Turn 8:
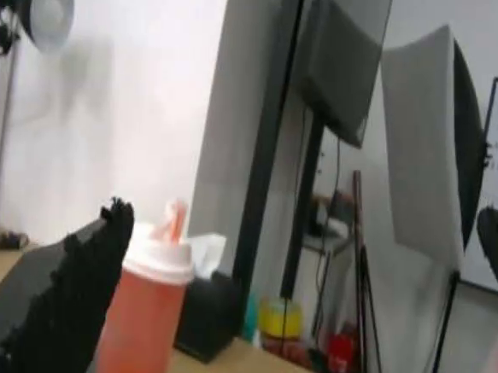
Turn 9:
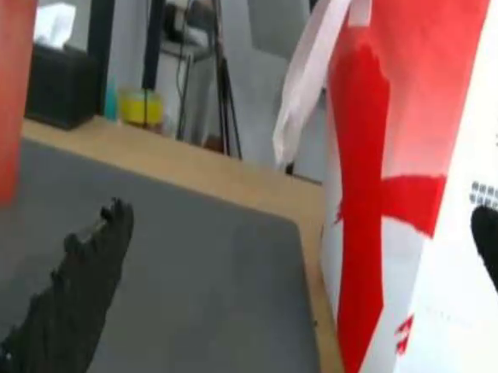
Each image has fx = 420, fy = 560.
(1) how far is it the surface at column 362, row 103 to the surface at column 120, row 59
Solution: ~1.04 meters
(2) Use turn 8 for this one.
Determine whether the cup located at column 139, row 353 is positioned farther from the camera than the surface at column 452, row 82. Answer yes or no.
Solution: no
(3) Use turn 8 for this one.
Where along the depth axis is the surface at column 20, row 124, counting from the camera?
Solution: ~1.04 meters
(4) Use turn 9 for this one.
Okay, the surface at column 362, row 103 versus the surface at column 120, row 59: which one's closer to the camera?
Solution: the surface at column 362, row 103
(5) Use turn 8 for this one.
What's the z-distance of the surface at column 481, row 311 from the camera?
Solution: ~2.37 meters
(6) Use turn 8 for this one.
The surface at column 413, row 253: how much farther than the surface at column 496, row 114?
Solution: ~0.41 meters
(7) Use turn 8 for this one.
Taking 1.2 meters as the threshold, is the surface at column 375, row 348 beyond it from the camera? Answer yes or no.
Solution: yes
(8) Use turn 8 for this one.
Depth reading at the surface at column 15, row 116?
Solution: ~1.05 meters
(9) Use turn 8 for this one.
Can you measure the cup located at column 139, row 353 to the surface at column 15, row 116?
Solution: ~0.86 meters
